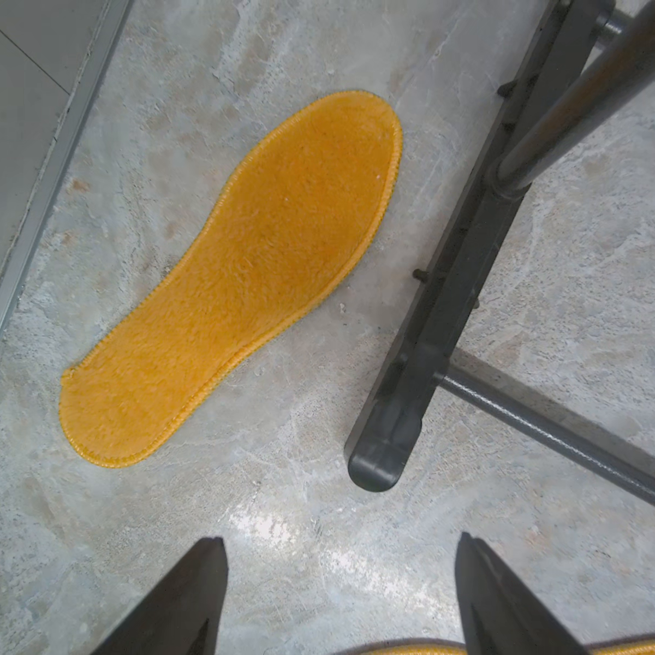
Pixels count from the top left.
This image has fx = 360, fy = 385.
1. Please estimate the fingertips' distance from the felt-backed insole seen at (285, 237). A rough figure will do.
148 mm.
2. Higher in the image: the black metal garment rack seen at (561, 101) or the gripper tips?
In the image, the black metal garment rack seen at (561, 101) appears higher than the gripper tips.
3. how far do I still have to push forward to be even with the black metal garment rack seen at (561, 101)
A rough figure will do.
About 81 mm along the axis.
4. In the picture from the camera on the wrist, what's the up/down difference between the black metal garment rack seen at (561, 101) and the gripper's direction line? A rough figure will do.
That's 101 mm up, gripper frame.
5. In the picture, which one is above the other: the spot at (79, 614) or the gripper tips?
The gripper tips appear above the spot at (79, 614) in the picture.
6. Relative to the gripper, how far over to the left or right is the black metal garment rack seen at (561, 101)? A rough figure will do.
Just about 74 mm to the right.
